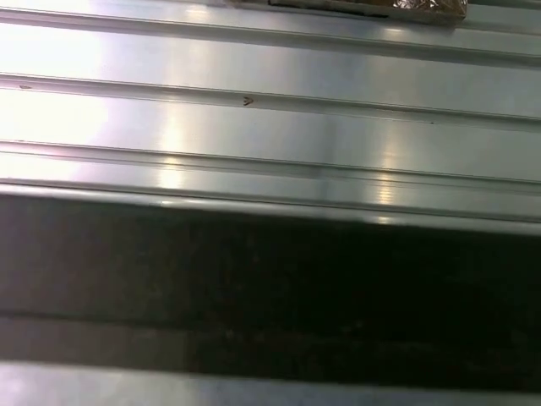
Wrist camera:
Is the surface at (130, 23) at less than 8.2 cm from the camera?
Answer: Nope.
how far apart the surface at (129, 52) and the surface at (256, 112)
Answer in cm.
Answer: 8.5 cm.
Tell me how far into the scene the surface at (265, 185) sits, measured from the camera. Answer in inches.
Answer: 7.9 in.
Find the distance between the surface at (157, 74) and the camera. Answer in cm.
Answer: 20.2 cm.
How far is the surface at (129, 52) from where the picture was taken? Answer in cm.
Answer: 20.2 cm.
